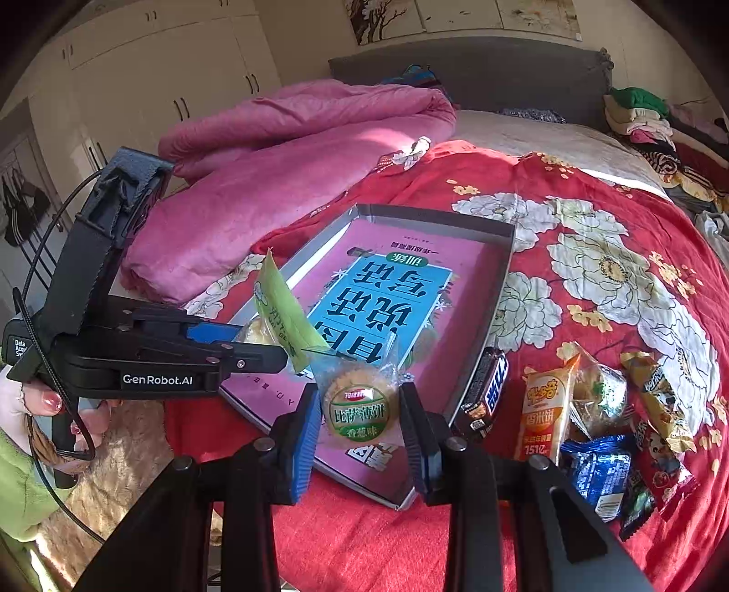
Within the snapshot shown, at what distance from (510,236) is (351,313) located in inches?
7.87

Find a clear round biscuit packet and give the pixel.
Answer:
(359, 410)

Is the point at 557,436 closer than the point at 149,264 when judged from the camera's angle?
Yes

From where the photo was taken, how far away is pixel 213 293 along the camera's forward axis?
39.2cm

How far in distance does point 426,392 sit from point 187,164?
0.929 meters

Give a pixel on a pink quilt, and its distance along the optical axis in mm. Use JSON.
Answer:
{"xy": [283, 150], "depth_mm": 558}

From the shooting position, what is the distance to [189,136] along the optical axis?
560 millimetres

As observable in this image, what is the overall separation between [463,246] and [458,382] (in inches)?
6.96

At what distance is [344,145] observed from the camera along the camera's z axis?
1.793ft

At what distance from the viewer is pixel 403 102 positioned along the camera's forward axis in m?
0.685

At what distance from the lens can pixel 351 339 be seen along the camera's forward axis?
0.254 meters

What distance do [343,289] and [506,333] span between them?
0.564ft

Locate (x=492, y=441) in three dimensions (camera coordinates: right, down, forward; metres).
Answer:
(0.091, 0.085, 0.165)

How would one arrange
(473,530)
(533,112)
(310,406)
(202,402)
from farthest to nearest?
1. (533,112)
2. (202,402)
3. (310,406)
4. (473,530)

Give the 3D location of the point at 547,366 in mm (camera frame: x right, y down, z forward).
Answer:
(147, 37, 183)

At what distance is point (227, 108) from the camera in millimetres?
582

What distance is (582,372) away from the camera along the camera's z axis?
14.6 cm

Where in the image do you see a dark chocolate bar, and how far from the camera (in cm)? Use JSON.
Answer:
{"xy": [485, 396], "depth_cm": 16.5}

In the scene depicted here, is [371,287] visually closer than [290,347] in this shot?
No

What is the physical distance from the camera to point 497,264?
27.2cm

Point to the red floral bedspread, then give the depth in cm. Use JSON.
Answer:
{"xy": [592, 254], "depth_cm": 24.5}
